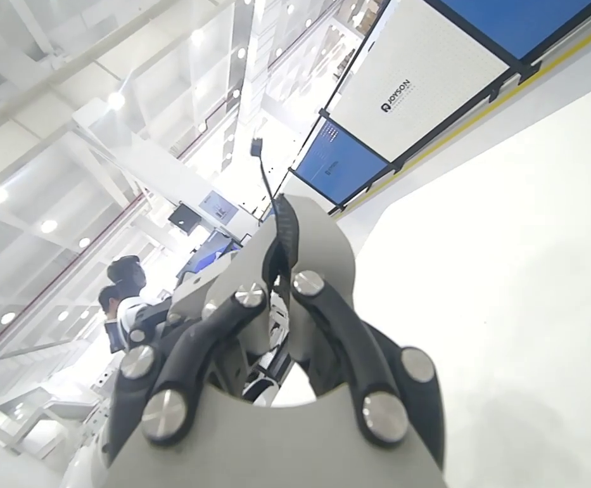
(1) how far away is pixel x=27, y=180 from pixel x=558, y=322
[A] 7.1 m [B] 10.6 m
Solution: [A] 7.1 m
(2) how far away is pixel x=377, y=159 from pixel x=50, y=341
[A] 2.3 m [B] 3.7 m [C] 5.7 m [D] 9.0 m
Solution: [D] 9.0 m
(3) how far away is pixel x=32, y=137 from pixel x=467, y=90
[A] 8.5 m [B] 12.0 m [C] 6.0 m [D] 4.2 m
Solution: [C] 6.0 m
